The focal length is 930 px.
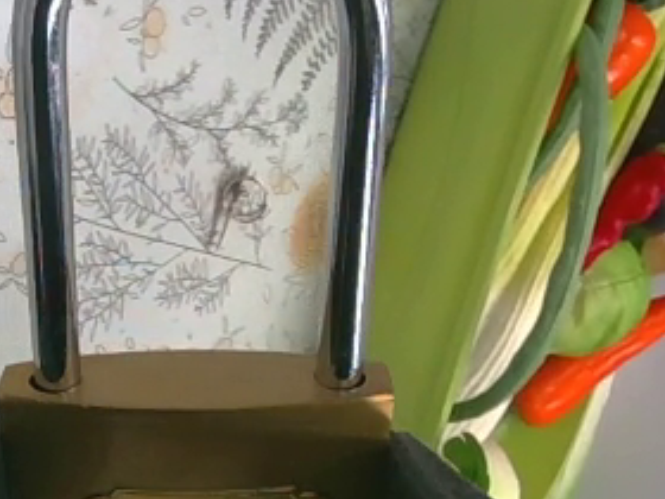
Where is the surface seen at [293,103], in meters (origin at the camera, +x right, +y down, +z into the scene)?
(-0.018, -0.061, 0.402)

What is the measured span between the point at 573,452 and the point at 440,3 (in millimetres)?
353

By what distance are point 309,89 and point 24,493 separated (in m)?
0.300

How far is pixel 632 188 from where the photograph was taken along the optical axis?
526 mm

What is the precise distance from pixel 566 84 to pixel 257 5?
0.508ft

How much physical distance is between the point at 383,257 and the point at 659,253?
239 mm

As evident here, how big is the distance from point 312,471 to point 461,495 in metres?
0.030

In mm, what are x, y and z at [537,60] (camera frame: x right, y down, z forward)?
(88, -81, 432)

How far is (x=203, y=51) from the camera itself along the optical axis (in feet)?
1.126

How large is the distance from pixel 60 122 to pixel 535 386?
55.1 centimetres

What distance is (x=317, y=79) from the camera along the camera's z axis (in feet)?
1.351

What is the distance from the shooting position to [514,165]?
16.72 inches

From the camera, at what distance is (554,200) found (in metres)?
0.516

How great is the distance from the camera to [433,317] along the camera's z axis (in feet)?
1.435

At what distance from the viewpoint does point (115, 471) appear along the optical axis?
0.130 meters

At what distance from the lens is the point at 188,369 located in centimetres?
13.9

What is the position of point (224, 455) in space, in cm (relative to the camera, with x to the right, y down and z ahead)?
(-1.6, 2.9, 13.1)

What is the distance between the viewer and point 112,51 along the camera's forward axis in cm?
30.4
